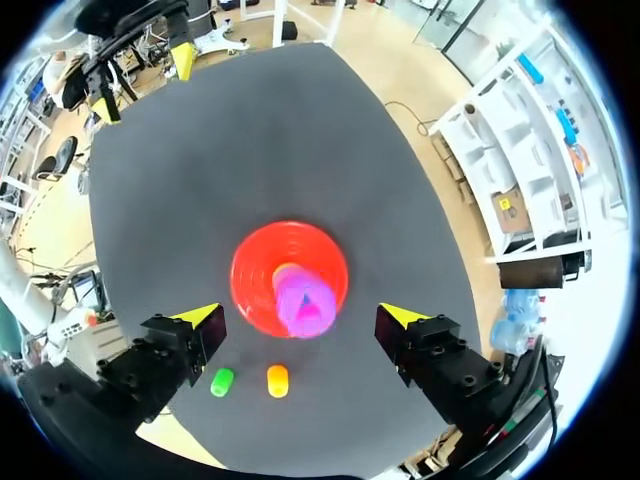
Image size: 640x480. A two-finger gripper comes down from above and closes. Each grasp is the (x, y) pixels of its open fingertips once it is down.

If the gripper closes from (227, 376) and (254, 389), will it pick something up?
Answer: No

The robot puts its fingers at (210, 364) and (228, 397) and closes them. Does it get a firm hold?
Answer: Yes

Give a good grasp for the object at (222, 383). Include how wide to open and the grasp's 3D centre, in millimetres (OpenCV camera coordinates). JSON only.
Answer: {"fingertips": [[209, 374], [236, 387]], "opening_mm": 45, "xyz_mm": [-129, 224, 244]}

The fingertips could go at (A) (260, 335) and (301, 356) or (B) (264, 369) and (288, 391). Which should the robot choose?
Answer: B

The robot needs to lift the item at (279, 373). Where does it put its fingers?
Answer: [[261, 378], [294, 379]]

